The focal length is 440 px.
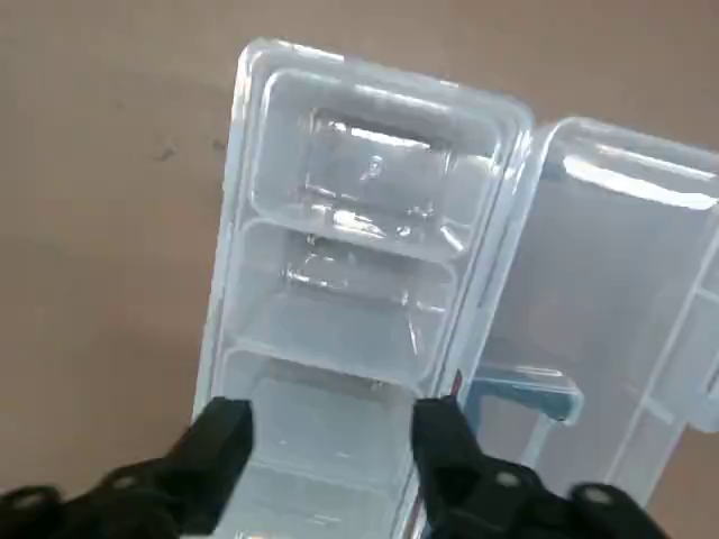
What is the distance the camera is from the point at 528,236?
10.28 inches

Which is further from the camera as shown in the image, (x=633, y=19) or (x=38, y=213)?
(x=38, y=213)

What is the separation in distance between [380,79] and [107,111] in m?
0.185

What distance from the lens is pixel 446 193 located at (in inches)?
9.87

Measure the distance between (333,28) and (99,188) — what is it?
169 millimetres

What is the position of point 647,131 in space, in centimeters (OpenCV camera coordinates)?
(16.2, -8.1, 24.5)

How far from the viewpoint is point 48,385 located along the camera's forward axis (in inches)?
11.71

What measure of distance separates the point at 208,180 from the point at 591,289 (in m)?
0.241

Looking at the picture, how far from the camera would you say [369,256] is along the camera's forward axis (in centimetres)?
26.4

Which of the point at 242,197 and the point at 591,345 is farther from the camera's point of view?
the point at 591,345

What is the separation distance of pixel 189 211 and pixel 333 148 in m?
0.096

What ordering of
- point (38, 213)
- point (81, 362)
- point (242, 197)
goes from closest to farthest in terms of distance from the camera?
point (242, 197) < point (38, 213) < point (81, 362)

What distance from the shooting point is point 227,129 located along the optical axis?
0.830ft

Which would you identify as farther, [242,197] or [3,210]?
[3,210]

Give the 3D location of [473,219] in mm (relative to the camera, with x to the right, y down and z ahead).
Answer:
(46, -23, 179)

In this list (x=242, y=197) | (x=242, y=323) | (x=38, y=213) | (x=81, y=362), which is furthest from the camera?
(x=81, y=362)

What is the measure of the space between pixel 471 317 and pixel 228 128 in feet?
0.576

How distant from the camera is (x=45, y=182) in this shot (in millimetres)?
264

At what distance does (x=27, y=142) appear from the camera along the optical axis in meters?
0.259

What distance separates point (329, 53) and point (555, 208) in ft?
0.517

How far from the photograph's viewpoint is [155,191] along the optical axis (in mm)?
263

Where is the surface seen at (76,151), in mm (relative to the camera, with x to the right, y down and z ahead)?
(-172, -74, 259)

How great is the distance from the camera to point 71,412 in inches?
11.89
